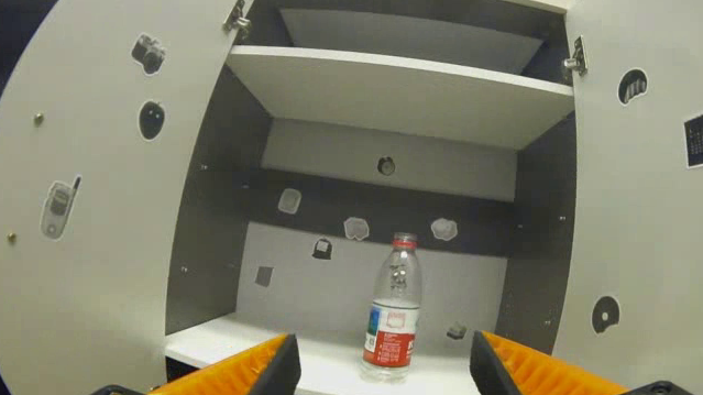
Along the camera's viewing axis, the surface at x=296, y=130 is 0.674 meters out.
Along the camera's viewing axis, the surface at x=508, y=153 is 0.626 meters out.
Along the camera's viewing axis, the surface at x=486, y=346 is 0.129 meters out.
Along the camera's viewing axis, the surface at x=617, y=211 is 0.265 meters out.
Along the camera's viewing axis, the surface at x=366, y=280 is 0.634 meters out.
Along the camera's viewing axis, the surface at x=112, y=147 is 0.265 meters out.
